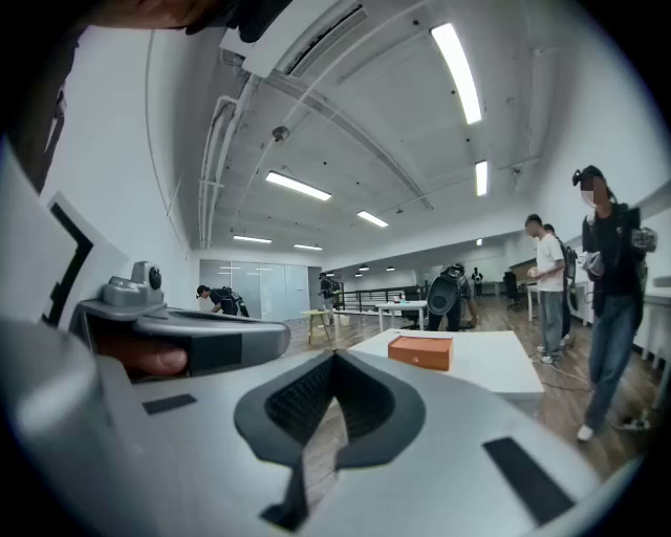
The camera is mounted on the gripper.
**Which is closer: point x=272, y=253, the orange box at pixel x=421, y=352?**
orange box at pixel x=421, y=352

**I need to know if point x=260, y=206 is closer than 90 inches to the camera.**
No.

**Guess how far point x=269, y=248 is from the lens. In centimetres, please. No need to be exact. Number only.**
598

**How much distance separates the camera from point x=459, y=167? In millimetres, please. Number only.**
2503

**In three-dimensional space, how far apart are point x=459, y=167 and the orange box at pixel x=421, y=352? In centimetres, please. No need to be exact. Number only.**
396

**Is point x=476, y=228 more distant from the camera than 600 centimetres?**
No.

